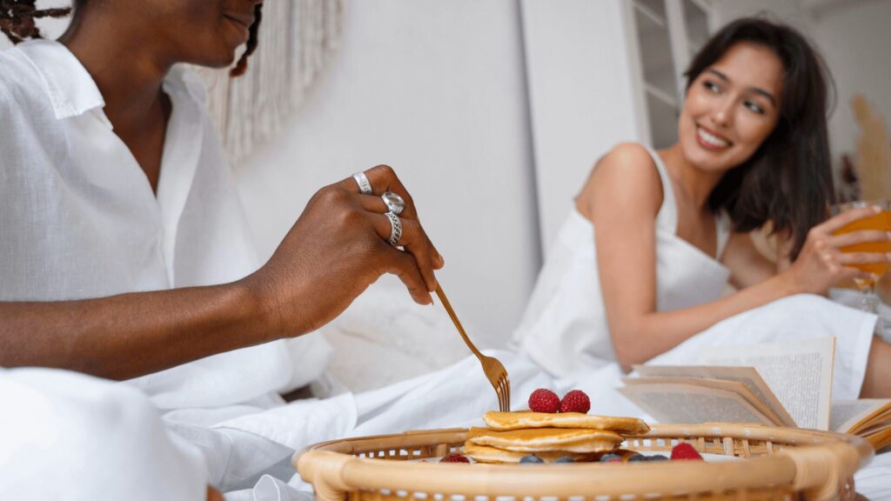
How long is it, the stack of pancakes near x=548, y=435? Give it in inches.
Approx. 4.8 in
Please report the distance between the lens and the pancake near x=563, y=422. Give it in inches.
Approx. 31.2 in
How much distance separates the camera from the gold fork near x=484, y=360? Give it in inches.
Approx. 37.6 in
